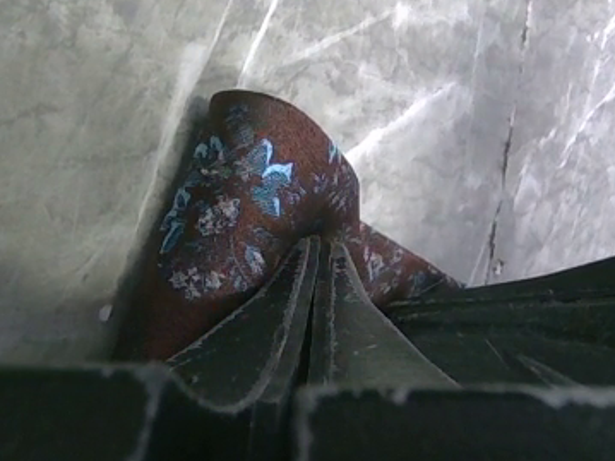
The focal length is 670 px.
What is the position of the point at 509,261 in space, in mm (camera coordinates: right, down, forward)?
(77, 12, 254)

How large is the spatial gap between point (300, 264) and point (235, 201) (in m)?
0.019

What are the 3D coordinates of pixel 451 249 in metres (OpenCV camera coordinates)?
(0.047, 0.006, 0.216)

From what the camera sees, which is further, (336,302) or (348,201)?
(348,201)

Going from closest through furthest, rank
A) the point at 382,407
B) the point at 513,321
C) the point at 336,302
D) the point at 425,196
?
the point at 382,407
the point at 336,302
the point at 513,321
the point at 425,196

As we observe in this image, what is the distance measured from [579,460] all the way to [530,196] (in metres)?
0.243

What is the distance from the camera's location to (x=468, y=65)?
8.15 inches

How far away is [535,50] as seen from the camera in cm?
24.4

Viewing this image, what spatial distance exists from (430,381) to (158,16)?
0.260ft

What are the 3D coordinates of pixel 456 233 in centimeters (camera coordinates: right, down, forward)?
(4.9, 0.1, 21.7)

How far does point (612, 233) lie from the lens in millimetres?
358

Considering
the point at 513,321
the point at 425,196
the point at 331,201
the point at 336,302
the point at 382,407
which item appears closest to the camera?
the point at 382,407

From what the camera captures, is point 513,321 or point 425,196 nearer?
point 513,321

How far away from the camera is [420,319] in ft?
0.565

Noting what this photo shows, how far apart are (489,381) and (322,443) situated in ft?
0.476

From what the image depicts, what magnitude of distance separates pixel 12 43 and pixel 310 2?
6.9 cm

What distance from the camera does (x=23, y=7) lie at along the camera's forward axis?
3.93 inches

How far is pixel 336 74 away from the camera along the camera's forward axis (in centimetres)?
15.8

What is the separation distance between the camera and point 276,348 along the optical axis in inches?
3.48

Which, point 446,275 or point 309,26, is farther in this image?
point 446,275

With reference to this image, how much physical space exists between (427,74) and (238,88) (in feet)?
0.243

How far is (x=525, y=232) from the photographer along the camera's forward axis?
0.859ft

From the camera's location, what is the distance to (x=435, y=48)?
0.623ft
